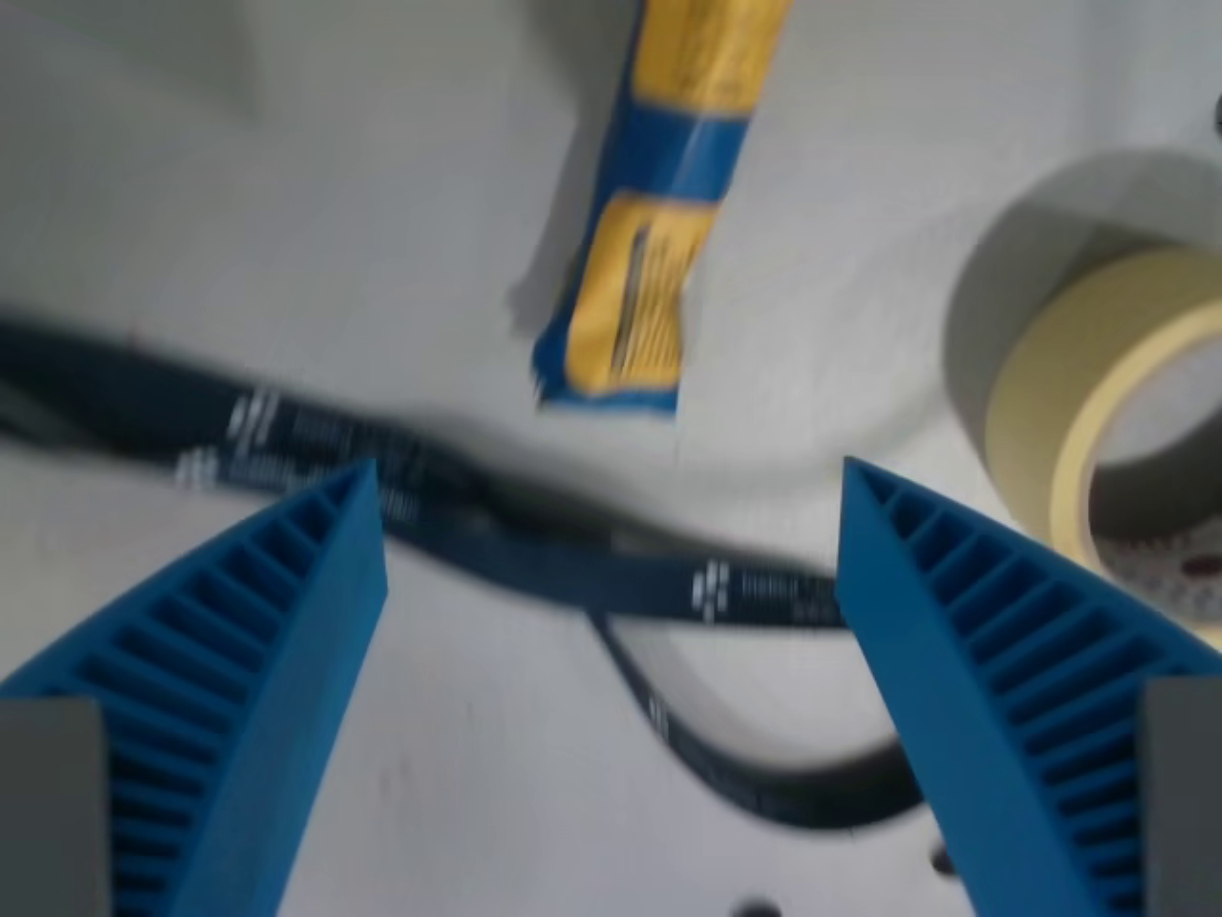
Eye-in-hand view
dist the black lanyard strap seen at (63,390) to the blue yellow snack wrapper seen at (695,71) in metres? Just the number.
0.188
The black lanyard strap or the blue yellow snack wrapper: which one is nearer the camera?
blue yellow snack wrapper
